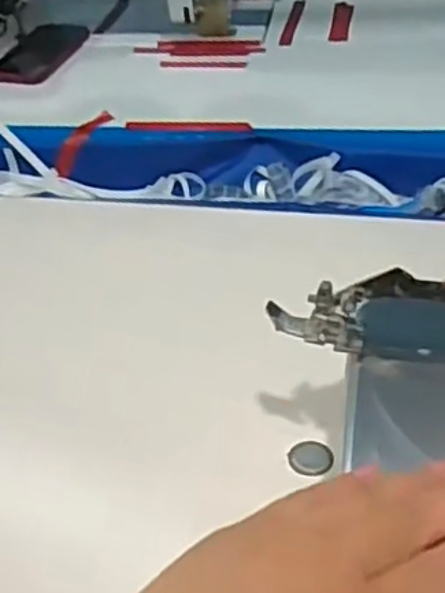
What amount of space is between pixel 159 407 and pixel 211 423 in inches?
2.32

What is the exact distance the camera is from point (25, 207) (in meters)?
0.783

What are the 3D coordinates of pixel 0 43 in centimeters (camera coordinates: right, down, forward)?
(-30.8, -34.9, 114.8)

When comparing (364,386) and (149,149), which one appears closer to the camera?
(364,386)

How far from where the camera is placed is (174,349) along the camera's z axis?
85.4cm

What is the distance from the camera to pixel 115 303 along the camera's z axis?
0.834 metres

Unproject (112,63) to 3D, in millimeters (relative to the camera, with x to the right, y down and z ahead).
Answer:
(-145, -306, 1096)

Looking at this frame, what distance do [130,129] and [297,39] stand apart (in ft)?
1.005

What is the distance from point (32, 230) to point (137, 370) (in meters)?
0.178

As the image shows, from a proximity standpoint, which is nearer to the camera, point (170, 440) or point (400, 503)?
point (400, 503)

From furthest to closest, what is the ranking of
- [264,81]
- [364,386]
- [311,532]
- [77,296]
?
[264,81]
[77,296]
[364,386]
[311,532]

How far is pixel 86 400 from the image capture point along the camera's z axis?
82.9 cm

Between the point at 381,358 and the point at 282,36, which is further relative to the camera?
the point at 282,36

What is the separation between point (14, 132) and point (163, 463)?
0.429 metres

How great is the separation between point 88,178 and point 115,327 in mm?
212

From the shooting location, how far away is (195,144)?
932 mm

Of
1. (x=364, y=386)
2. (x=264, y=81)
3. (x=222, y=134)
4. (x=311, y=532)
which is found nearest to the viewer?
(x=311, y=532)

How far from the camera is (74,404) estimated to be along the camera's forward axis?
825mm

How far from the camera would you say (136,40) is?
1.135 metres

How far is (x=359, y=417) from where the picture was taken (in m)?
0.359

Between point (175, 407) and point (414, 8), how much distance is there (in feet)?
2.280

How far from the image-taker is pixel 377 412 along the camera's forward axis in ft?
1.184

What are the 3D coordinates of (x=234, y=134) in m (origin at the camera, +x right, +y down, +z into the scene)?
(0.014, -0.180, 0.927)
